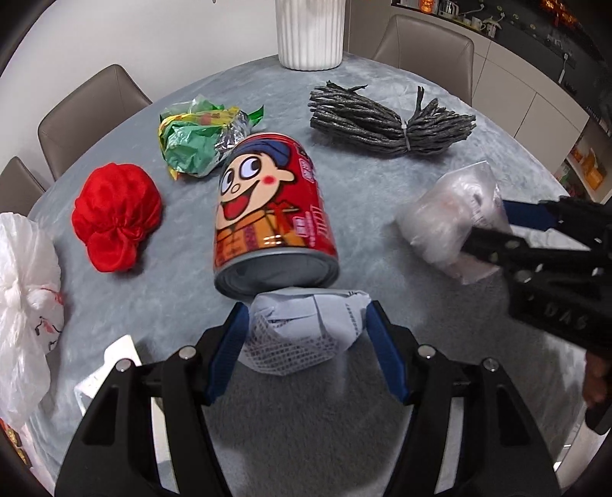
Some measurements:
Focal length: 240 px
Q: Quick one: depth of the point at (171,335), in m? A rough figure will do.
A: It's 0.13 meters away.
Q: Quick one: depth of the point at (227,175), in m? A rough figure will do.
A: It's 0.12 meters away.
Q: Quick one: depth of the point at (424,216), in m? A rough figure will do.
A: It's 0.12 meters away.
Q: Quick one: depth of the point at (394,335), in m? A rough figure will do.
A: It's 0.09 meters away.
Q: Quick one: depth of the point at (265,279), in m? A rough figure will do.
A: It's 0.11 meters away.
